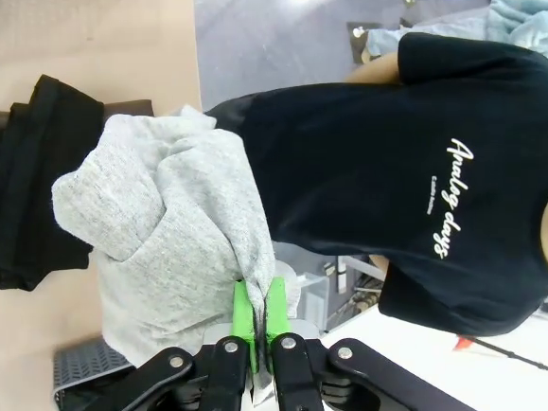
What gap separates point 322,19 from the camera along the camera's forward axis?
1.829m

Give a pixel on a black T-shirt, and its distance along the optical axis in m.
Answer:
(392, 169), 0.435 m

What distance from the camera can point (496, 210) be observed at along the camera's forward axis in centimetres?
34.9

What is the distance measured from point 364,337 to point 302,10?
1697 millimetres

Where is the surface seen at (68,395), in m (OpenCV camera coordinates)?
(-0.305, 0.278, 0.388)

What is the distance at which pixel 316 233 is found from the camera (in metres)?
0.540

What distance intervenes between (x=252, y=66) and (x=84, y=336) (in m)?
1.461

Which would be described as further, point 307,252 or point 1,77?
point 307,252

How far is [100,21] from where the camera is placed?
1.512 feet

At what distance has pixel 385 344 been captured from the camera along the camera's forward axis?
1.104m

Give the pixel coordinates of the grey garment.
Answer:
(175, 237)

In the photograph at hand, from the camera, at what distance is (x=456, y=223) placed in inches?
14.96

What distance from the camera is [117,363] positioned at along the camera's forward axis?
44.9 centimetres

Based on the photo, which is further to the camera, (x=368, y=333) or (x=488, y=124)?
(x=368, y=333)

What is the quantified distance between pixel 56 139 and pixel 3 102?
14.6cm

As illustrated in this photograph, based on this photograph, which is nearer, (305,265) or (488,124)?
(488,124)

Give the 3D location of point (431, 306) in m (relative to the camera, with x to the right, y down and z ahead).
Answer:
(0.225, 0.144, 0.444)

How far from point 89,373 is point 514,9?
6.247 feet

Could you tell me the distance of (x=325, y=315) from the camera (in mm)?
1995
